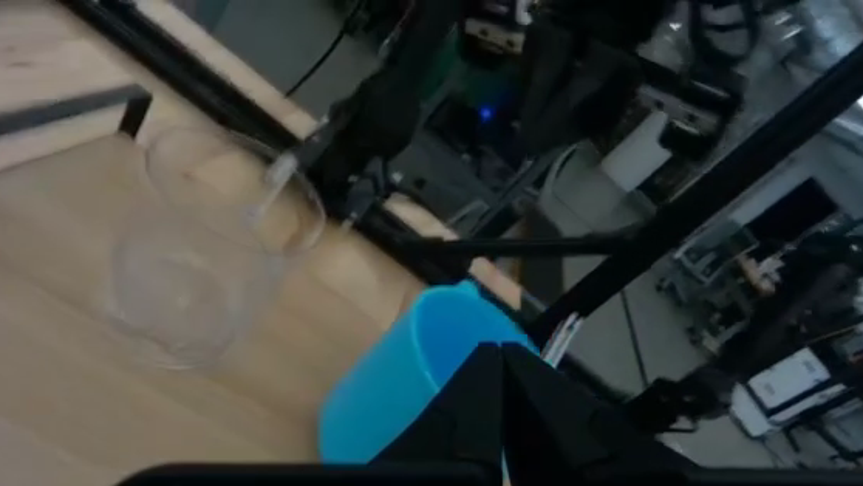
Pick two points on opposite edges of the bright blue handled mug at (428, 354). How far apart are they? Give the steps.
Real size ~ 10.7 cm
Opposite edges: (318, 427), (498, 309)
Size in pixels = sqrt((498 - 318)**2 + (427 - 309)**2) = 215 px
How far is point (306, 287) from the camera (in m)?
0.311
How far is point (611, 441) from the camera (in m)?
0.063
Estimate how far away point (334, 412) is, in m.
0.236
